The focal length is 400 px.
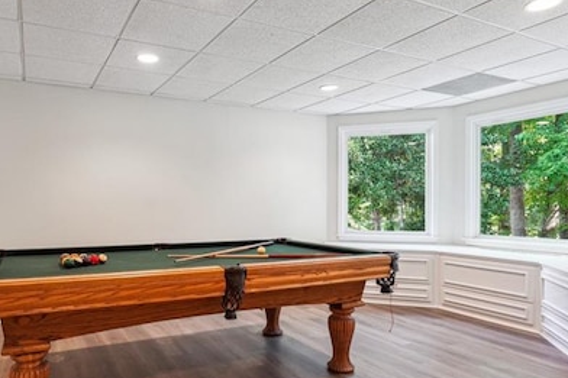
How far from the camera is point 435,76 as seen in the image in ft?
13.4

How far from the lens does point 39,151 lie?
369 cm

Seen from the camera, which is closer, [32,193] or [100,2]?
[100,2]

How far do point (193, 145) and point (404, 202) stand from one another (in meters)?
2.85

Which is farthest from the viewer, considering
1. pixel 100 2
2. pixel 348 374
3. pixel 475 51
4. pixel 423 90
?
pixel 423 90

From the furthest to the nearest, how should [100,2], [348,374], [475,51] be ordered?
[475,51], [348,374], [100,2]

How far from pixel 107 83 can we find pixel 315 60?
2.02 meters

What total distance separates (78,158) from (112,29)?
1741mm

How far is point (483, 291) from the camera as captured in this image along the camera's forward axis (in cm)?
428

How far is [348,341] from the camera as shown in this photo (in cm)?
281

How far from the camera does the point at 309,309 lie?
4.50m

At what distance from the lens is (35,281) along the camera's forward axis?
1.58 m

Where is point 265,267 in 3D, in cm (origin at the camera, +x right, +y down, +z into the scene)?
(-12, 46, 228)

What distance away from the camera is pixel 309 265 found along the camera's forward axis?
8.02 ft

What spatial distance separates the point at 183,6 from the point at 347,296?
7.02ft

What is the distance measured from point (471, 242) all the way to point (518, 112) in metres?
1.51

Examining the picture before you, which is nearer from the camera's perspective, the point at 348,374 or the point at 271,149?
the point at 348,374

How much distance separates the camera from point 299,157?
5.42 metres

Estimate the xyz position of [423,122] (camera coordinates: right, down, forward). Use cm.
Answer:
(168, -81, 542)

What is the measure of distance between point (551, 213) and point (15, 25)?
5201mm

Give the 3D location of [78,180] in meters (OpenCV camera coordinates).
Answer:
(-2.15, -0.09, 3.88)

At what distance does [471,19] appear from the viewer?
2.92 m

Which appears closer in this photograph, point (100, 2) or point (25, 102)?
point (100, 2)
